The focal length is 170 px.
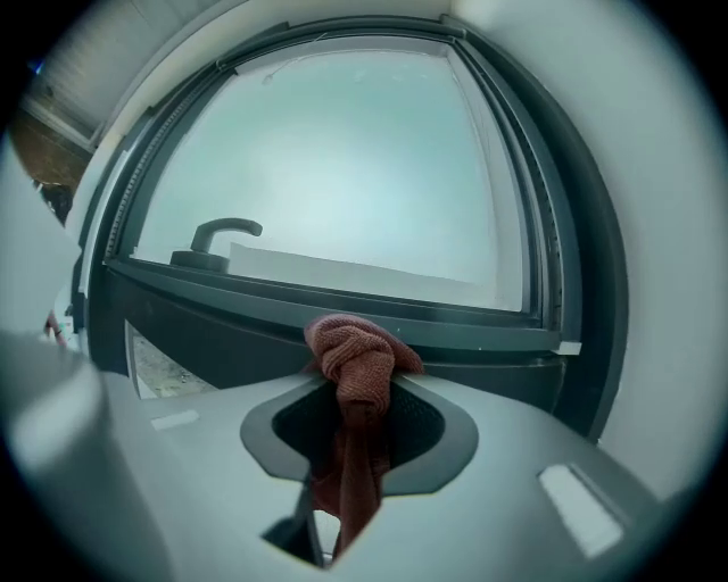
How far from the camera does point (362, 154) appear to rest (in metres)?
0.21

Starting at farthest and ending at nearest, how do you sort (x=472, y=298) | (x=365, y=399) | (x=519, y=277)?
(x=472, y=298) → (x=519, y=277) → (x=365, y=399)

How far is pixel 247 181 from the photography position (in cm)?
21.6

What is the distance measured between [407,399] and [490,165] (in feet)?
0.98

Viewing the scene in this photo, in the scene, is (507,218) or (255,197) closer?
(507,218)

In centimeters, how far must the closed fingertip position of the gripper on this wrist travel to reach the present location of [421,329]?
5.1

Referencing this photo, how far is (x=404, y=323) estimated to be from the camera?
11.0cm

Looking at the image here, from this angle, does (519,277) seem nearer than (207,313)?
No

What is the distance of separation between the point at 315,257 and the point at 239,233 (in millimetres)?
125

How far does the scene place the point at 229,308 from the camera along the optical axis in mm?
110

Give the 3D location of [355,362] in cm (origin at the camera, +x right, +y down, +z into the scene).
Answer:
(-0.5, 3.8, 8.1)

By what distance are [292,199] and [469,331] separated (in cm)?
24.5

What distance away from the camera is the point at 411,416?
0.212 feet

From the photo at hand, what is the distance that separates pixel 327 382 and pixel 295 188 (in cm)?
23.7

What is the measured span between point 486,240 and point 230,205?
1.212 feet

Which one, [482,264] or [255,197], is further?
[255,197]

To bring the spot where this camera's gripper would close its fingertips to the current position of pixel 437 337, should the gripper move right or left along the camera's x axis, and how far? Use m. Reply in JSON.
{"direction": "right", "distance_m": 0.055}

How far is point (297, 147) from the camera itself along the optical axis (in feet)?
0.71

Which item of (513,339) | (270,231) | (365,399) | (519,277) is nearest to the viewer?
(365,399)

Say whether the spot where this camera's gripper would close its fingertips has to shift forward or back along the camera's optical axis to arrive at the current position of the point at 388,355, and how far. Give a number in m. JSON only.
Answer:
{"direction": "back", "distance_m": 0.019}

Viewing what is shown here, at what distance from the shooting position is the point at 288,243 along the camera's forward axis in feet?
0.65

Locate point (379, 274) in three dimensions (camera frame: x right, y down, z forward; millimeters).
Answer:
(16, -13, 189)

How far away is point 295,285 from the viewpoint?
0.448ft

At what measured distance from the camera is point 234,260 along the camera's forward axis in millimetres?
199

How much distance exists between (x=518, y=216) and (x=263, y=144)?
1.295ft

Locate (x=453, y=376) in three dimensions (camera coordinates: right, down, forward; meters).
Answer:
(0.062, 0.063, 0.104)

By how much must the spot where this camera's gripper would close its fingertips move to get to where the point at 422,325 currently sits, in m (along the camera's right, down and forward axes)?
(0.045, -0.027, 0.003)
